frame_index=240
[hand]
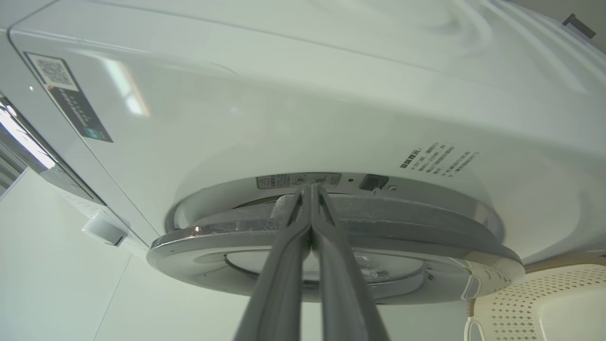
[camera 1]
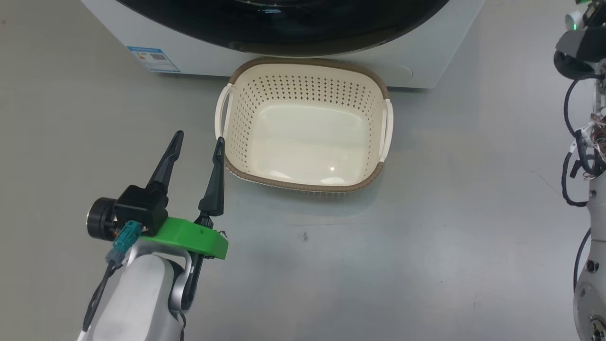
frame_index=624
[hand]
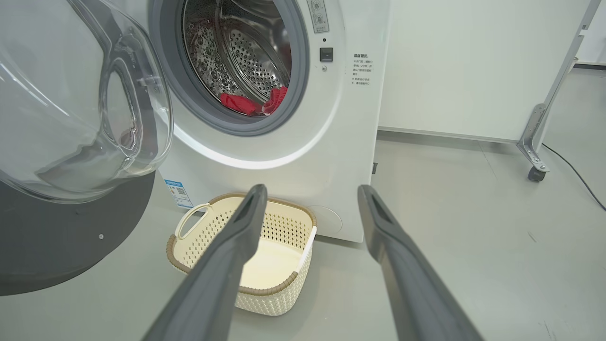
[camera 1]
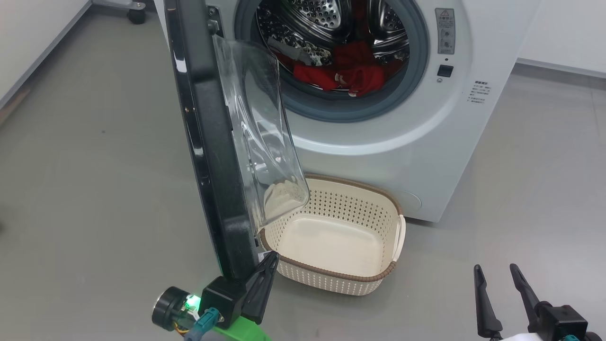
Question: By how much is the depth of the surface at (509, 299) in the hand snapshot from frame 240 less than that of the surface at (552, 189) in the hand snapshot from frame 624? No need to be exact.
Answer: 15in

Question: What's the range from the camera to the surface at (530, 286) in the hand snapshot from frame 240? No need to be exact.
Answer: 13in

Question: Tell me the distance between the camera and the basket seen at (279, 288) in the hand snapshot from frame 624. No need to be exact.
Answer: 16in

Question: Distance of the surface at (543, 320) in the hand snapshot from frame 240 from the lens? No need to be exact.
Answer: 15in

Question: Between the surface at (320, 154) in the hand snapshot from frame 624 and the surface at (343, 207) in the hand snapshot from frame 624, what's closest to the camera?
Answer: The surface at (320, 154) in the hand snapshot from frame 624

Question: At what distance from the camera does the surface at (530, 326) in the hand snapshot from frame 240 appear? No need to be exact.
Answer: 15in

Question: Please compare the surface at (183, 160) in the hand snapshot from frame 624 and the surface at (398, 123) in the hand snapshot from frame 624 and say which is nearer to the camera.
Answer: The surface at (183, 160) in the hand snapshot from frame 624

